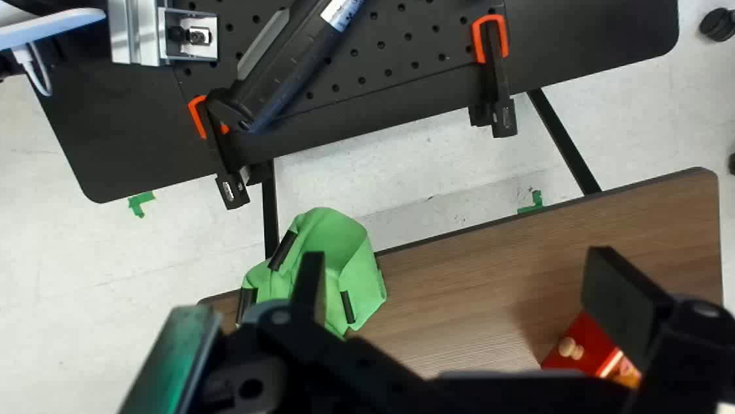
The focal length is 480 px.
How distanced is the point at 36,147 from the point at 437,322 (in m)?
1.224

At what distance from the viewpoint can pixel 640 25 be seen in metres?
0.463

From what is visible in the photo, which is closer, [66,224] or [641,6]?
[641,6]

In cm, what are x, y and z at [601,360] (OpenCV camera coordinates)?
(26.2, 17.2, 52.7)

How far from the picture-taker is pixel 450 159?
129.7 cm

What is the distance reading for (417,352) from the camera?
624 millimetres

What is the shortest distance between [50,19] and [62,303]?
1.308m

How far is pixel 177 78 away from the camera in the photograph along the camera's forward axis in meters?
0.466

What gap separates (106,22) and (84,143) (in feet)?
0.402

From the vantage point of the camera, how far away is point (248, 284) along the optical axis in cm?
58.1

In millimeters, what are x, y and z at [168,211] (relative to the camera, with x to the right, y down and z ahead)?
(-554, 12, 1347)

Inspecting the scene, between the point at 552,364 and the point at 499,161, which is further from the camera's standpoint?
the point at 499,161

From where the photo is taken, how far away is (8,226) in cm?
136.6

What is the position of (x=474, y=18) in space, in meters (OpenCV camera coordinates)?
(0.101, -0.177, 0.451)

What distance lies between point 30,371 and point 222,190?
1499 millimetres

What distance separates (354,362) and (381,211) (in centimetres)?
126.3

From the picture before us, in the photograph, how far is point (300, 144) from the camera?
48.7 cm

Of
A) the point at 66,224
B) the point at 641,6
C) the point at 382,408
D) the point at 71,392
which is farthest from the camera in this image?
the point at 71,392

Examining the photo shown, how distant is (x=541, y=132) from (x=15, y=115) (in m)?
1.374

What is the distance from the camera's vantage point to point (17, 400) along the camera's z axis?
1.554 meters

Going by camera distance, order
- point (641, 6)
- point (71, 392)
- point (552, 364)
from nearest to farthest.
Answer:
1. point (641, 6)
2. point (552, 364)
3. point (71, 392)

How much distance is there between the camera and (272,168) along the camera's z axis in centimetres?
123.7

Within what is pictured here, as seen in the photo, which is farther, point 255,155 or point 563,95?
point 563,95
